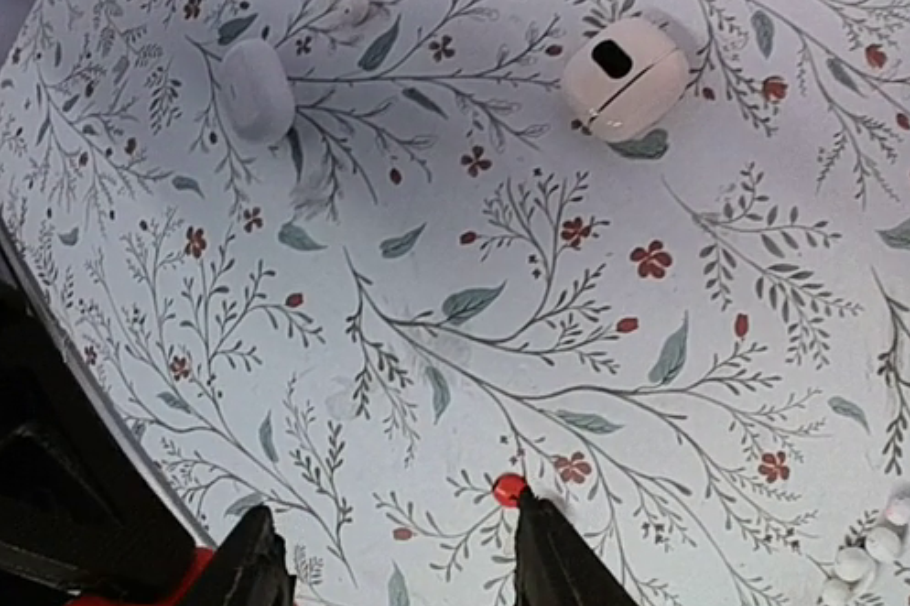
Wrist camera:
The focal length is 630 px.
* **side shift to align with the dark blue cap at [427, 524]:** No dark blue cap in view
